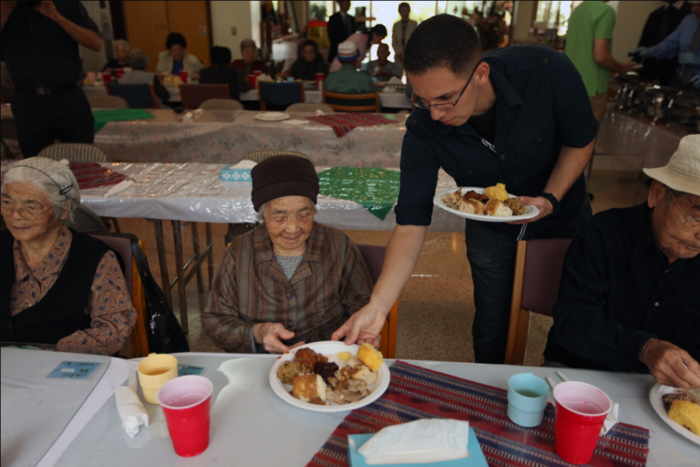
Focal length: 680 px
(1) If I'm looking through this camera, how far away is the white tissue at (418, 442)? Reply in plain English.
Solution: The distance from the camera to the white tissue at (418, 442) is 1.30 m.
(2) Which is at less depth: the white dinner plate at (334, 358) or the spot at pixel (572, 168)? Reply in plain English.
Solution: The nearer to the camera, of the white dinner plate at (334, 358) and the spot at pixel (572, 168), is the white dinner plate at (334, 358).
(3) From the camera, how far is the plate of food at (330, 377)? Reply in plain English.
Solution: From the viewpoint of this photo, the plate of food at (330, 377) is 1.58 m away.
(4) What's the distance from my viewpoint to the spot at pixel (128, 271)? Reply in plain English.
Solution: The distance from the camera to the spot at pixel (128, 271) is 2.09 m.
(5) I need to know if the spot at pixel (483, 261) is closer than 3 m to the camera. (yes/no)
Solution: Yes
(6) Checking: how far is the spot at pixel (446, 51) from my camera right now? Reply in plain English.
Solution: From the viewpoint of this photo, the spot at pixel (446, 51) is 1.69 m away.
